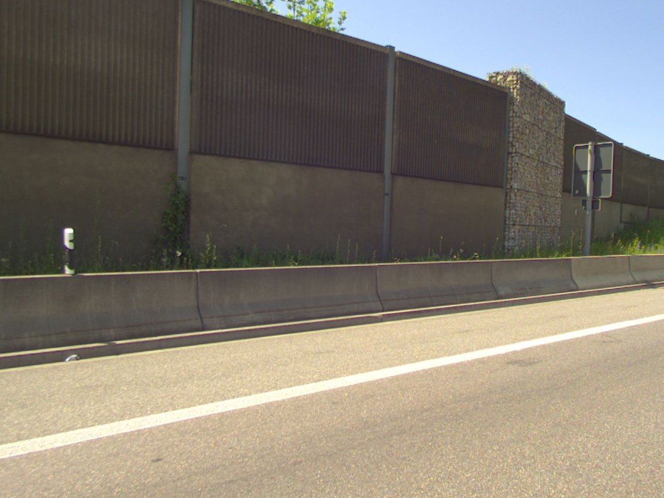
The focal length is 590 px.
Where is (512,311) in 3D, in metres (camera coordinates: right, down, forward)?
(3.47, 1.16, 11.16)

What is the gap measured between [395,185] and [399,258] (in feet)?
5.60

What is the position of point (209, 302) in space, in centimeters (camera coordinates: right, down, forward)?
(-178, 75, 857)

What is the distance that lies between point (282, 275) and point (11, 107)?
4.63m

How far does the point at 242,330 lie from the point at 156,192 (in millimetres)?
3057

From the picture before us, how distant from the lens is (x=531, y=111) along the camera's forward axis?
1744 centimetres

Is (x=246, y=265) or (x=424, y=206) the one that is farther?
(x=424, y=206)

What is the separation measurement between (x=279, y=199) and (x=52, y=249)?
4280 millimetres

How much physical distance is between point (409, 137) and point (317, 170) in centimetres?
293

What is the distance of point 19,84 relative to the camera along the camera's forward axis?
8691 millimetres

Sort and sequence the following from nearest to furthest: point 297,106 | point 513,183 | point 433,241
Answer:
1. point 297,106
2. point 433,241
3. point 513,183

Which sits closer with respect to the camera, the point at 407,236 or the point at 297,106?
the point at 297,106

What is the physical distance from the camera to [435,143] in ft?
47.3

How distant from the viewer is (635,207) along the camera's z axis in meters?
30.0

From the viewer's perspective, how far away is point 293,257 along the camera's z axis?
37.7 feet

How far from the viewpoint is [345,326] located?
30.9 ft

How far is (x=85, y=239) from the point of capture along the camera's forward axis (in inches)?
362

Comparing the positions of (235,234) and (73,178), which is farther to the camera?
(235,234)

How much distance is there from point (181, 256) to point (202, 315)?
2187 mm

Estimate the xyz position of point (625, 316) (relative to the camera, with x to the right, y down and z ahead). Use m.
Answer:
(5.35, 1.18, 10.60)

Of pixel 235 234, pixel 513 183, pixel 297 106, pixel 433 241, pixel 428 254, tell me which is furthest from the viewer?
pixel 513 183

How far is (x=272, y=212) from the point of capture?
37.7ft

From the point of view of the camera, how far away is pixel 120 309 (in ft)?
25.5
